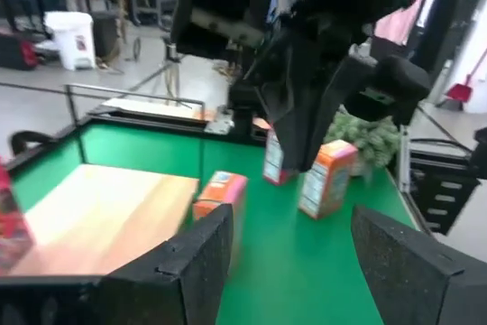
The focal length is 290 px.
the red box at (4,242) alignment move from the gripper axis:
Left by 27.8 centimeters, then down by 11.9 centimeters
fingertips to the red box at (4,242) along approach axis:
15.3 centimeters
